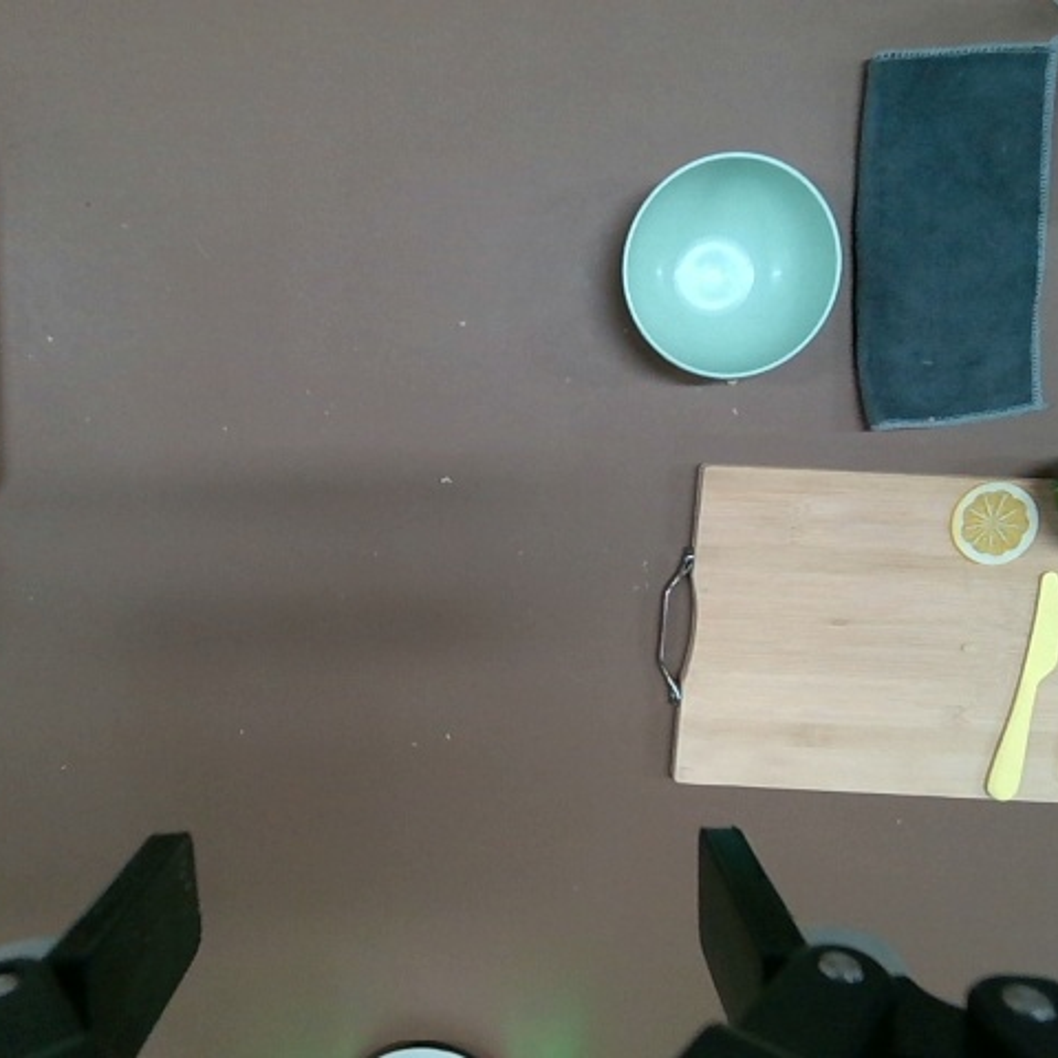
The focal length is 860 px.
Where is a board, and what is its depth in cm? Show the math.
Location: (909, 629)
Endpoints: (910, 794), (927, 477)
Apparent span = sqrt((927 - 910)^2 + (794 - 477)^2) = 317 px
True span ≈ 23.6 cm
Depth = focal length * true span / apparent span = 860 * 23.6 / 317 = 64.0 cm
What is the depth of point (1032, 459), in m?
0.589
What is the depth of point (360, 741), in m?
0.640
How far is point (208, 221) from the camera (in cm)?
57.0
